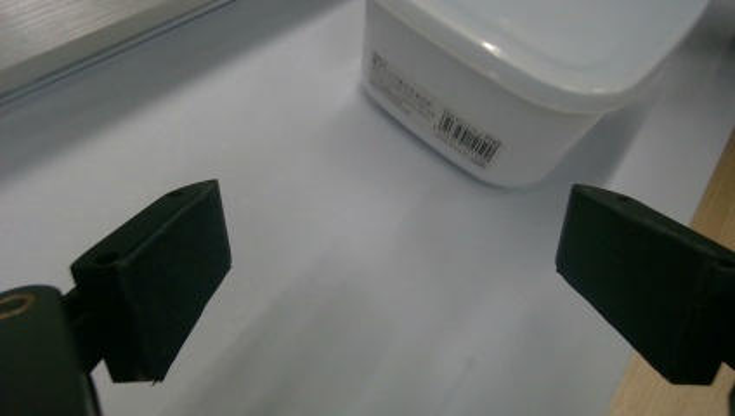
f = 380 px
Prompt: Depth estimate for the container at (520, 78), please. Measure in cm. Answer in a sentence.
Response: From the viewpoint of this photo, the container at (520, 78) is 11.8 centimeters away.

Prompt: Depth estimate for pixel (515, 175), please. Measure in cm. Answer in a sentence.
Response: From the viewpoint of this photo, pixel (515, 175) is 16.1 centimeters away.

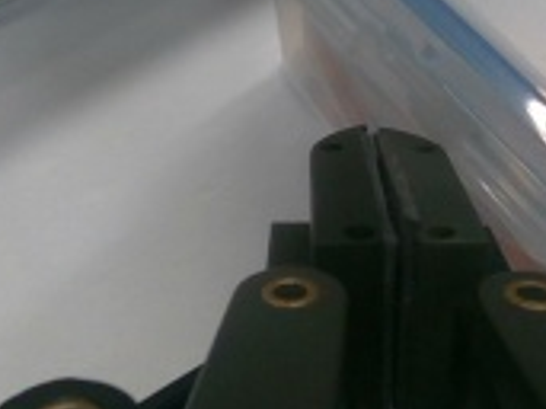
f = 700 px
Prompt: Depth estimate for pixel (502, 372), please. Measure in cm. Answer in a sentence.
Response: From the viewpoint of this photo, pixel (502, 372) is 6.9 centimeters away.

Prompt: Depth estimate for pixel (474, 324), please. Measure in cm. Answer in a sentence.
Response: From the viewpoint of this photo, pixel (474, 324) is 7.7 centimeters away.

